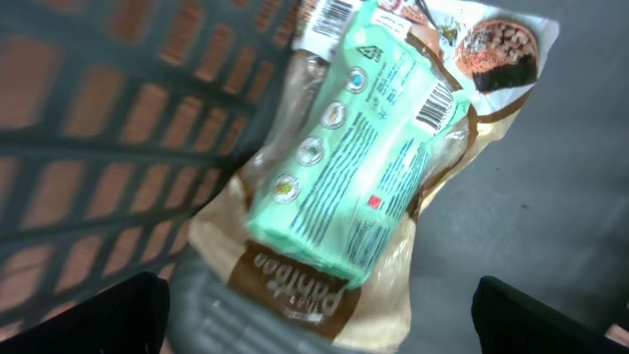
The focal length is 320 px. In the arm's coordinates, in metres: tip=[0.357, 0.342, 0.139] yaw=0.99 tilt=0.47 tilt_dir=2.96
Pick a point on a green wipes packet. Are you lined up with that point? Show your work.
Green wipes packet: pixel (335, 193)
Where the gripper would land: (335, 250)
Error right in the image: about 0.000 m
Error up in the image: about 0.026 m
Image right, in the arm's axes = (cos(yaw), sin(yaw)) = (cos(0.99), sin(0.99)) = (0.549, 0.836)
Image up, in the arm's axes = (-sin(yaw), cos(yaw)) = (-0.836, 0.549)
Move = error right * image right + error up * image up = 0.000 * (0.549, 0.836) + 0.026 * (-0.836, 0.549) = (-0.022, 0.014) m
New position = tip + move = (0.357, 0.342) + (-0.022, 0.014) = (0.335, 0.356) m
Length of the move = sqrt((-0.022)^2 + 0.014^2) = 0.026 m
Lined up (within 0.02 m)? 0.026 >= 0.02, so no
